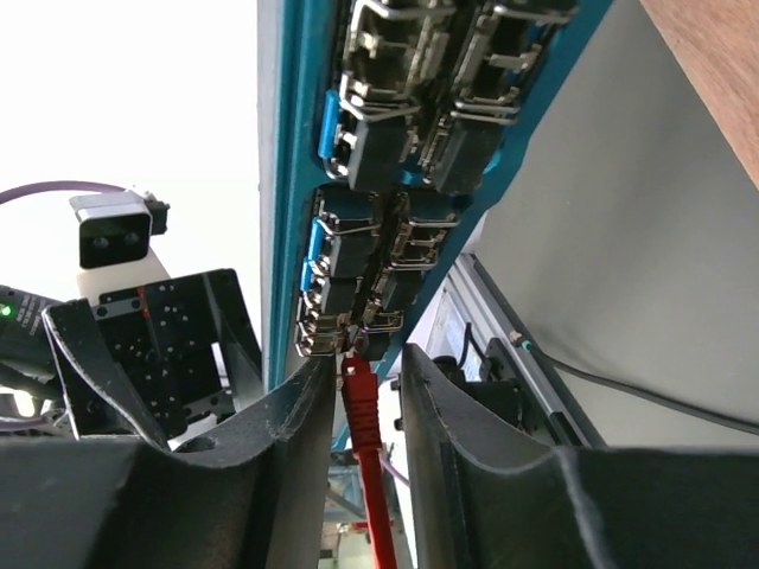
[request] what is distance of the red plug located at <356, 397> to the camera
A rough figure will do.
[reply] Maybe 0.13m.
